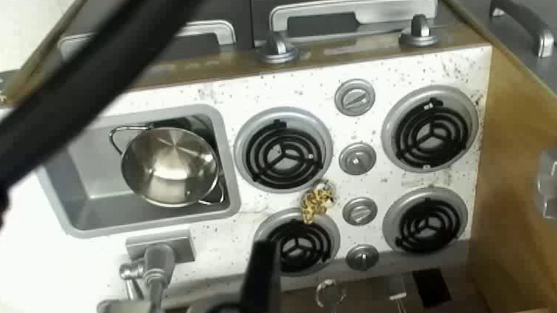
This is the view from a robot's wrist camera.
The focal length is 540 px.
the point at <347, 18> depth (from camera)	76.3 centimeters
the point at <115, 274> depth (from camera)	83.9 centimeters
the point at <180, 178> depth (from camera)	76.5 centimeters
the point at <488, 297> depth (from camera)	77.1 centimeters
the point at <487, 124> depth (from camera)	67.3 centimeters
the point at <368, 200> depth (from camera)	77.2 centimeters
